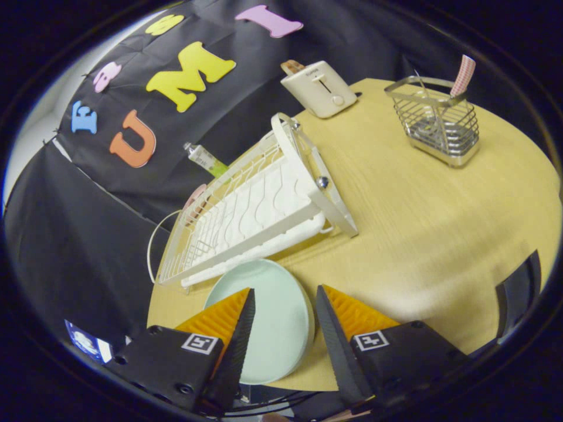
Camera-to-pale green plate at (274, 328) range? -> about 0.169 meters
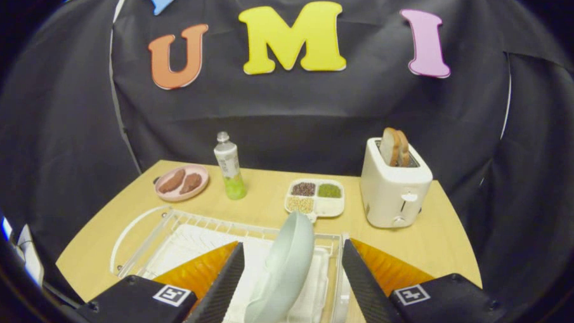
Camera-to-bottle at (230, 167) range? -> about 0.536 meters
